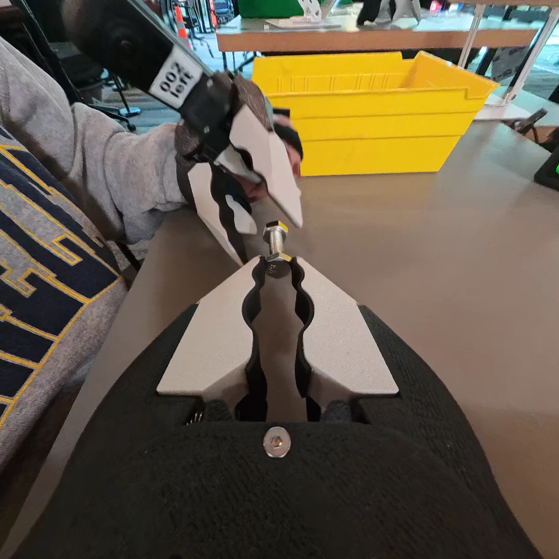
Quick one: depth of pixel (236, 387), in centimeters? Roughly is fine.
7 cm.
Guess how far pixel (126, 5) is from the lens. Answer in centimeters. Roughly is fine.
14 cm.
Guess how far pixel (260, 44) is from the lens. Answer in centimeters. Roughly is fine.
55 cm.
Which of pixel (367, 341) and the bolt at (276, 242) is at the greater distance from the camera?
The bolt at (276, 242).
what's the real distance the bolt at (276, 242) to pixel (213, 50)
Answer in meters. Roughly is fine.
5.70 m.
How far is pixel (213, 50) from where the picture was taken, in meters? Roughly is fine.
4.08 m.
